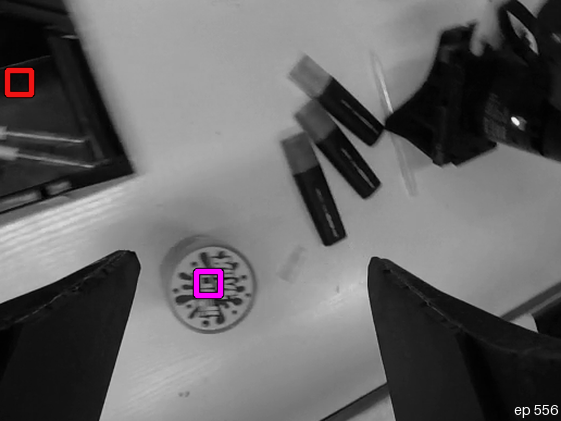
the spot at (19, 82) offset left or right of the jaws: 0.18 meters left.
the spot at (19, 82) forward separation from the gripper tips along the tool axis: 0.20 meters.
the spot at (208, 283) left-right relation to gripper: Left.
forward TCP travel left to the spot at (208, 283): 0.07 meters.
